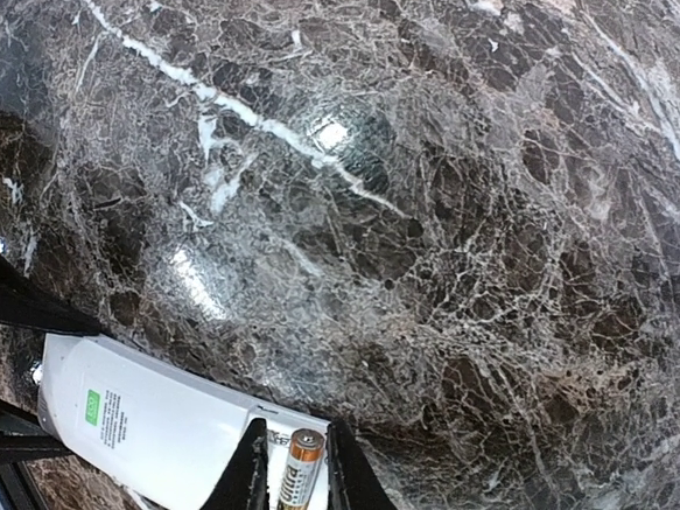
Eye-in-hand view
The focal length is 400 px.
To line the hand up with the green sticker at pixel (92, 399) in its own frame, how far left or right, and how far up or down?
Left: 8.3 centimetres / down: 3.4 centimetres.

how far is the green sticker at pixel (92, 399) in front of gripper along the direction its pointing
3.3 centimetres.

